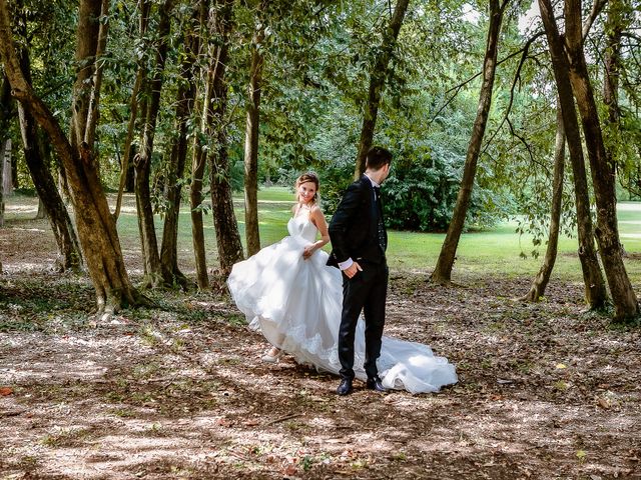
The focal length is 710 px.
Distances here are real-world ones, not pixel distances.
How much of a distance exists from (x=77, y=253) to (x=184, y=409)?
34.8 feet

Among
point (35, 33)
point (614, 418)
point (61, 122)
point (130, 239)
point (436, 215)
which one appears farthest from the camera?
point (436, 215)

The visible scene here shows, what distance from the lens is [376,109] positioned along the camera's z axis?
13.5 m

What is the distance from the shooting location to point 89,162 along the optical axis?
9352mm

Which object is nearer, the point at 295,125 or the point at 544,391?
the point at 544,391

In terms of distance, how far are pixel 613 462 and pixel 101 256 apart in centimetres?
698

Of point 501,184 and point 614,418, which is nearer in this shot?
point 614,418

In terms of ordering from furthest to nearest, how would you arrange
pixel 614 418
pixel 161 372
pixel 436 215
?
pixel 436 215
pixel 161 372
pixel 614 418

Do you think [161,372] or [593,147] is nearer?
[161,372]

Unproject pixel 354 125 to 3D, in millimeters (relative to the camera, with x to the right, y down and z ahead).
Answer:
(744, -2541, 15797)

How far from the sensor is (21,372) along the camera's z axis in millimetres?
6812

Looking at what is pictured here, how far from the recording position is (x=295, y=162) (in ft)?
38.8

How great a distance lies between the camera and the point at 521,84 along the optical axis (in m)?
14.8

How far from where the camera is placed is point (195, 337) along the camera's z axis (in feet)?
28.6

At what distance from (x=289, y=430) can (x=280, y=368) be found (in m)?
1.94

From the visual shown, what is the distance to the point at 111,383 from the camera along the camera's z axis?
21.4 feet

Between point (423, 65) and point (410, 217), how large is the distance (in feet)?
54.3

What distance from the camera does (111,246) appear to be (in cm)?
962

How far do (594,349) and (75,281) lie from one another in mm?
9558

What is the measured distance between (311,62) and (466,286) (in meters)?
7.14

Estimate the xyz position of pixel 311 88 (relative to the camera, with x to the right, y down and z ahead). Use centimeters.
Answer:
(-18, -321, 1508)

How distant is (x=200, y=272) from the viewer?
1250 cm

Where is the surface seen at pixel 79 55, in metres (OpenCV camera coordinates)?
(-3.34, -2.56, 9.88)
